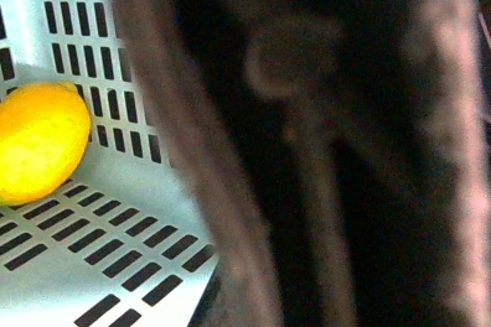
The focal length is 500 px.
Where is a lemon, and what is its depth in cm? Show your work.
Position in the image: (27, 148)
Opposite edges: (21, 88), (40, 197)
Apparent size = sqrt((40 - 21)^2 + (197 - 88)^2) = 111 px
Actual size ≈ 6.6 cm
Distance = focal length * actual size / apparent size = 500 * 6.6 / 111 = 29.7 cm
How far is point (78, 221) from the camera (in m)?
0.29
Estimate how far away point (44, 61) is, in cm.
32.4
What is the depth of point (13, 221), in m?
0.29
